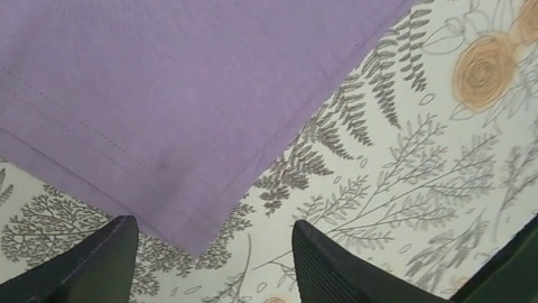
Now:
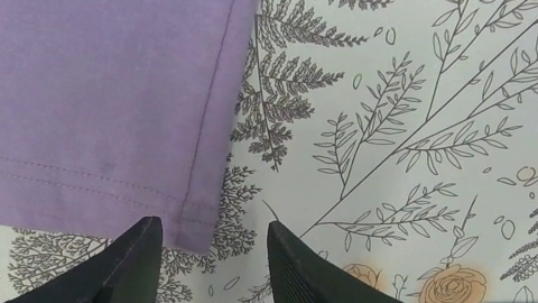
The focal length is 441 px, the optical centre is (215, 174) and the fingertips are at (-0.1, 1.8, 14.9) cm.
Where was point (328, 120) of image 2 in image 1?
[312, 196]
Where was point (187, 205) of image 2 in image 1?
[205, 218]
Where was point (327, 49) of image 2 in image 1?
[332, 155]
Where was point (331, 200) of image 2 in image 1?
[287, 248]
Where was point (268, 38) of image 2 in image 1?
[308, 133]
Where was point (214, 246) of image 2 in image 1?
[199, 256]
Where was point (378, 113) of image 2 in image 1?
[337, 203]
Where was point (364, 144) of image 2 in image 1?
[322, 219]
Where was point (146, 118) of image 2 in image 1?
[212, 145]
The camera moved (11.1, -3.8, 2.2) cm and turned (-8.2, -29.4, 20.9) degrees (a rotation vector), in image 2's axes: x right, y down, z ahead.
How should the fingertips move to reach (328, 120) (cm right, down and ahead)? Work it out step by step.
In image 1: (312, 196)
Lens distortion: small
Without the rotation = (312, 196) rotated by (8.2, 29.4, -20.9) degrees = (595, 31)
Parallax in x = 595 - 328 = 267 px
Pixels from centre = 595 - 215 = 380 px
Depth = (focal length * move right - pixels from centre * move ahead) / parallax = (441 * 11.1 - 380 * 2.2) / 267 = (4895.1 - 836) / 267 = 4059.1 / 267 = 15.2 cm
Right of the camera = (x - centre x) * depth / focal length = (328 - 215) * 15.2 / 441 = 3.9 cm
Down from the camera = (y - centre y) * depth / focal length = (120 - 174) * 15.2 / 441 = -1.9 cm
From the fingertips = (right, down, depth) - fingertips = (3.9, -1.9, 15.2) - (-0.1, 1.8, 14.9) = (4.0, -3.7, 0.3) cm
Would the fingertips close on that exact spot? no
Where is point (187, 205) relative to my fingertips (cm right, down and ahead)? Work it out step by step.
In image 1: (205, 218)
Lens distortion: small
Without the rotation = (205, 218) rotated by (8.2, 29.4, -20.9) degrees = (452, 112)
Parallax in x = 452 - 187 = 265 px
Pixels from centre = 452 - 215 = 237 px
Depth = (focal length * move right - pixels from centre * move ahead) / parallax = (441 * 11.1 - 237 * 2.2) / 265 = (4895.1 - 521.4) / 265 = 4373.7 / 265 = 16.5 cm
Right of the camera = (x - centre x) * depth / focal length = (187 - 215) * 16.5 / 441 = -1.0 cm
Down from the camera = (y - centre y) * depth / focal length = (205 - 174) * 16.5 / 441 = 1.2 cm
From the fingertips = (right, down, depth) - fingertips = (-1.0, 1.2, 16.5) - (-0.1, 1.8, 14.9) = (-0.9, -0.6, 1.6) cm
Would the fingertips close on that exact spot? maybe
